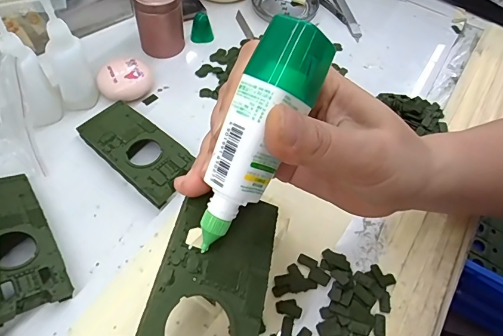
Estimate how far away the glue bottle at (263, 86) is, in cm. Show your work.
Endpoints: (302, 19), (201, 253)
True span ≈ 10.3 cm
Span in the image = √((302 − 201)² + (253 − 19)²) = 255 px
Focal length ≈ 390 px
Depth = focal length × true span / span in the image = 390 × 10.3 / 255 = 15.8 cm
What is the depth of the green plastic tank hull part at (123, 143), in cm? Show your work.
Endpoints: (90, 118), (173, 193)
True span ≈ 9.1 cm
Span in the image = √((173 − 90)² + (193 − 118)²) = 112 px
Depth = focal length × true span / span in the image = 390 × 9.1 / 112 = 31.7 cm
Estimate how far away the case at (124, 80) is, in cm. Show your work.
Endpoints: (96, 80), (153, 80)
True span ≈ 5.3 cm
Span in the image = 153 − 96 = 57 px
Depth = focal length × true span / span in the image = 390 × 5.3 / 57 = 36.3 cm
